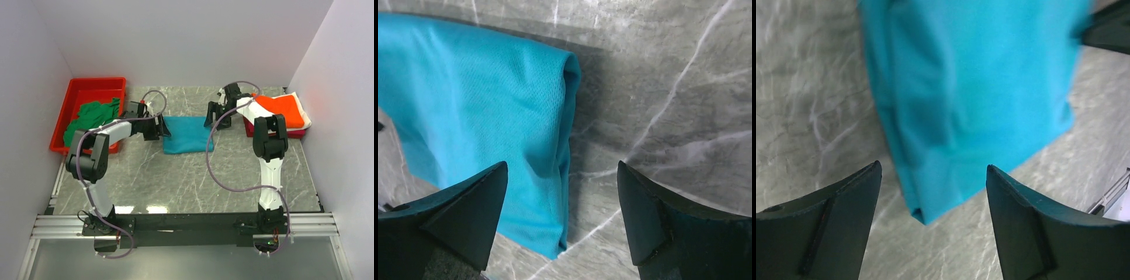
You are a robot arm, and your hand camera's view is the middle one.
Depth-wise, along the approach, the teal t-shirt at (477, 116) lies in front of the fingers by three centimetres.
